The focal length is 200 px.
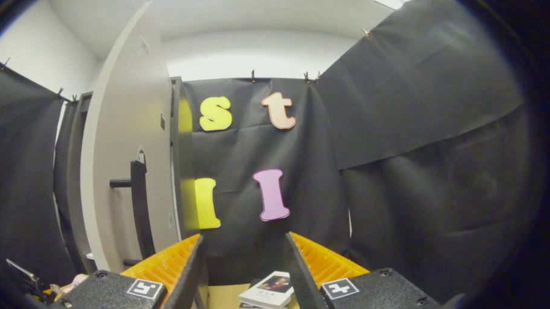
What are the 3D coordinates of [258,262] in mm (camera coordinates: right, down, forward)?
(-63, 618, 833)

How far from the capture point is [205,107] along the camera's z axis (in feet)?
3.343

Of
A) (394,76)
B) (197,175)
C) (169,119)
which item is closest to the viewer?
(169,119)

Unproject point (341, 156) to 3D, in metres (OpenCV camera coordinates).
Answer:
(0.344, 0.010, 0.958)

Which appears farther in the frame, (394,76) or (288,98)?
(288,98)

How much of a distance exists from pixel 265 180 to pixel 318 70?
999 mm

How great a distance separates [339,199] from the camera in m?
0.931

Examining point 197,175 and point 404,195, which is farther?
point 197,175

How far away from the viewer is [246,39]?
133.5 centimetres

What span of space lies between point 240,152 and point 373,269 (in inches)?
37.66

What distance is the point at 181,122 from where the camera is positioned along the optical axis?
0.506 metres

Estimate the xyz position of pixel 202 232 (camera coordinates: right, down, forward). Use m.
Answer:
(-0.347, 0.442, 0.836)

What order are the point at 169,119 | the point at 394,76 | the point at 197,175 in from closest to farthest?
the point at 169,119 < the point at 394,76 < the point at 197,175

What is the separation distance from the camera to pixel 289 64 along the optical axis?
1285mm

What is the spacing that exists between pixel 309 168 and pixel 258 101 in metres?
0.531

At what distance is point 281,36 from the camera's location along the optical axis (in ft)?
4.613

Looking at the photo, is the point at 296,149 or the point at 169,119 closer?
the point at 169,119

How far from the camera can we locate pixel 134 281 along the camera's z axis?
0.172ft

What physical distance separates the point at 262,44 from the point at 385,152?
1288mm

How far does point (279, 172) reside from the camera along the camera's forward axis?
95.7 cm

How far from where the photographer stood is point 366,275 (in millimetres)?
70

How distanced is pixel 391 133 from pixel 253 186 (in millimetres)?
696

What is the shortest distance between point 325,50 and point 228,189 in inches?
58.86
